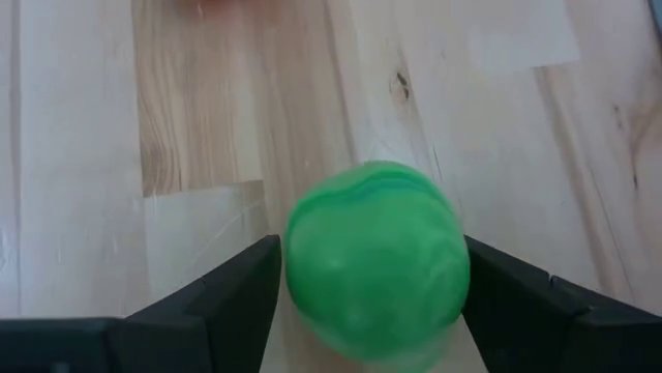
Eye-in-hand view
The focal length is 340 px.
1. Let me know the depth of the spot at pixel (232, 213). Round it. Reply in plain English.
The depth of the spot at pixel (232, 213) is 12 cm.
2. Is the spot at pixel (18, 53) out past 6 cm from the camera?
Yes
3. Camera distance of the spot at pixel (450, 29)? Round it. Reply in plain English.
The spot at pixel (450, 29) has a depth from the camera of 14 cm.
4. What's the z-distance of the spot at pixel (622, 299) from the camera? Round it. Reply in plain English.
By my estimate, the spot at pixel (622, 299) is 12 cm from the camera.
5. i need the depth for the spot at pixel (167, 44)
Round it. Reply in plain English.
The depth of the spot at pixel (167, 44) is 13 cm.
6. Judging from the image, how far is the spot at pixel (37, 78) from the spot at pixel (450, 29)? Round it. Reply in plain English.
The distance of the spot at pixel (37, 78) from the spot at pixel (450, 29) is about 16 cm.
